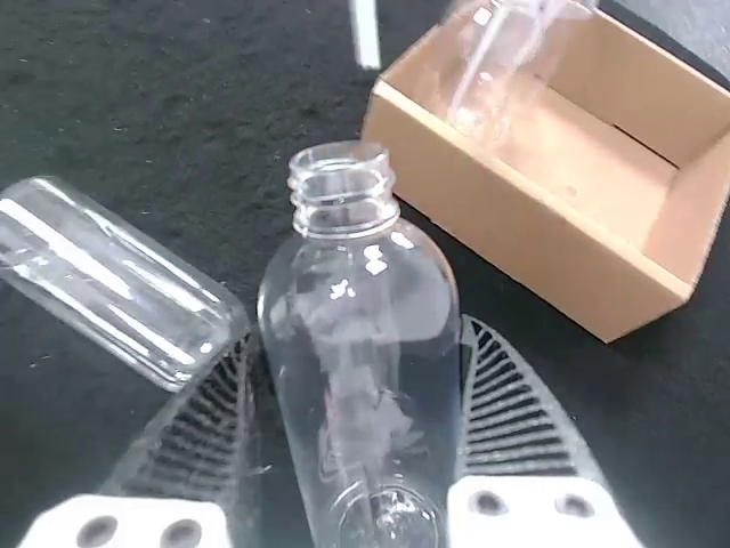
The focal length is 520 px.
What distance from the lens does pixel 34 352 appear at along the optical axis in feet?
0.632

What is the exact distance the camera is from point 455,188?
24.0 centimetres

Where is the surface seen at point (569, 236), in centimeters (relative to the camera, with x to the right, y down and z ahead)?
(9.0, -1.3, 22.1)

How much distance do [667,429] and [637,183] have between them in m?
0.140

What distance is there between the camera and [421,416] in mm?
117

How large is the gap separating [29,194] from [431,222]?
181 mm

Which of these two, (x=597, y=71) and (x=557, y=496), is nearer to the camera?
(x=557, y=496)

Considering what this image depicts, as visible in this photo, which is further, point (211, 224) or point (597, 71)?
point (597, 71)

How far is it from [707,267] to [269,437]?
0.808ft

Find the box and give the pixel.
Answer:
[537,183]

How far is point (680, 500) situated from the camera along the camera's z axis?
0.214m

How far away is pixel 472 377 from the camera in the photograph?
0.354ft

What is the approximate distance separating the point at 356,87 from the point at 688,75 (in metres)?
0.180

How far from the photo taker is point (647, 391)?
9.27 inches

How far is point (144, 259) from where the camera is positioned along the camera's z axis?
211mm

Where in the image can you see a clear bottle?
(359, 344)

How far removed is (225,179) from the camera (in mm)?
244

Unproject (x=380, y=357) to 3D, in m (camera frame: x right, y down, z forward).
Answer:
(0.005, 0.019, 0.109)

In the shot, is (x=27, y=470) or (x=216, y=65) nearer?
(x=27, y=470)
